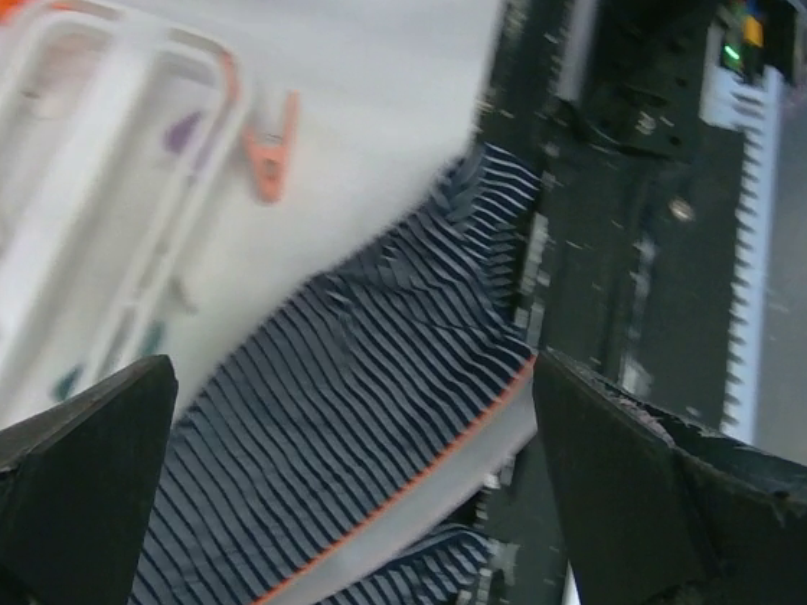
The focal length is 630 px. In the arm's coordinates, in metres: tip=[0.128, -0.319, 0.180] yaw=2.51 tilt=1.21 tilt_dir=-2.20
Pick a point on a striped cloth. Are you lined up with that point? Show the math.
Striped cloth: pixel (388, 357)
Going straight down, the gripper lands at: (354, 430)
Gap right in the image ≈ 0.017 m
Gap up in the image ≈ 0.035 m
Image right, in the arm's axes = (cos(yaw), sin(yaw)) = (cos(2.51), sin(2.51)) = (-0.807, 0.590)
Image up, in the arm's axes = (-sin(yaw), cos(yaw)) = (-0.590, -0.807)
Move = gap right × image right + gap up × image up = 0.017 × (-0.807, 0.590) + 0.035 × (-0.590, -0.807) = (-0.034, -0.018) m
New position = tip + move = (0.128, -0.319) + (-0.034, -0.018) = (0.094, -0.337) m
Distance to move = √((-0.034)² + (-0.018)²) = 0.038 m
Lined up (within 0.02 m)? 0.038 ≥ 0.02, so no
